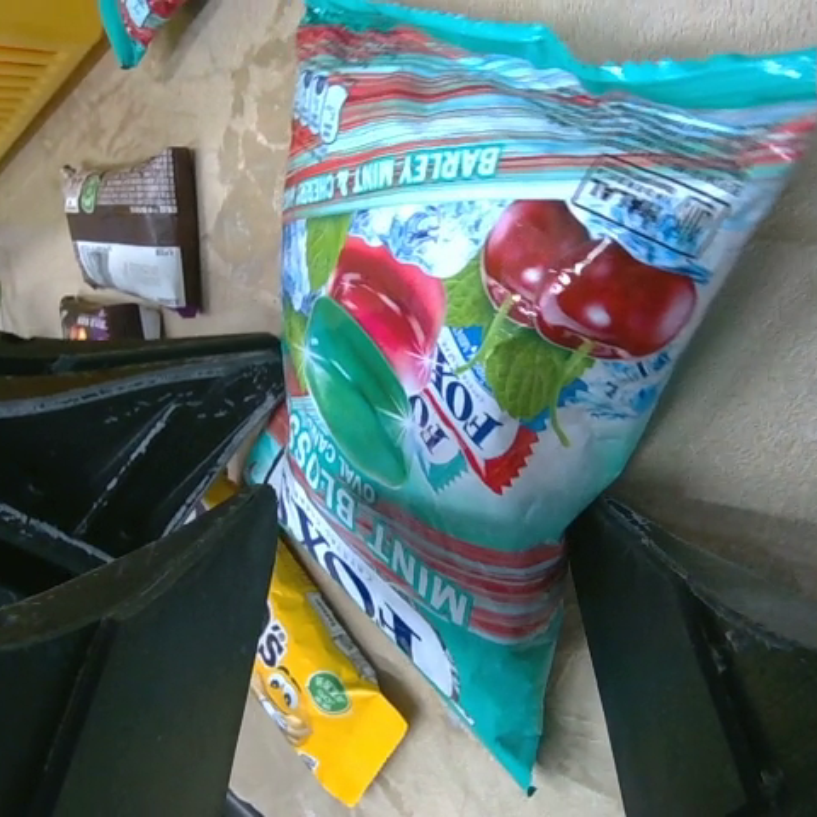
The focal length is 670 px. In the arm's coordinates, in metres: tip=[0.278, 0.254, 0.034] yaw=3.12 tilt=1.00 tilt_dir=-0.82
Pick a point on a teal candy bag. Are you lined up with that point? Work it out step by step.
Teal candy bag: at (521, 220)
Spot straight below the gripper: (421, 499)
Error right in the picture ≈ 0.032 m
Error up in the picture ≈ 0.059 m
Picture right, in the arm's axes = (cos(yaw), sin(yaw)) = (cos(3.12), sin(3.12)) = (-1.000, 0.022)
Picture up, in the arm's axes = (-sin(yaw), cos(yaw)) = (-0.022, -1.000)
Move = error right · picture right + error up · picture up = 0.032 · (-1.000, 0.022) + 0.059 · (-0.022, -1.000) = (-0.033, -0.058) m
Target = tip + move = (0.278, 0.254) + (-0.033, -0.058) = (0.245, 0.196) m
Length of the move = √((-0.033)² + (-0.058)²) = 0.067 m
Lined up (within 0.02 m)? 0.067 ≥ 0.02, so no
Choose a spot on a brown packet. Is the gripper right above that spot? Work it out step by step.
Brown packet: at (131, 217)
Spot straight below the gripper: (421, 499)
Error right in the picture ≈ -0.170 m
Error up in the picture ≈ 0.068 m
Picture right, in the arm's axes = (cos(yaw), sin(yaw)) = (cos(3.12), sin(3.12)) = (-1.000, 0.022)
Picture up, in the arm's axes = (-sin(yaw), cos(yaw)) = (-0.022, -1.000)
Move = error right · picture right + error up · picture up = -0.170 · (-1.000, 0.022) + 0.068 · (-0.022, -1.000) = (0.169, -0.072) m
Target = tip + move = (0.278, 0.254) + (0.169, -0.072) = (0.447, 0.182) m
Length of the move = √(0.169² + (-0.072)²) = 0.184 m
Lined up (within 0.02 m)? 0.184 ≥ 0.02, so no
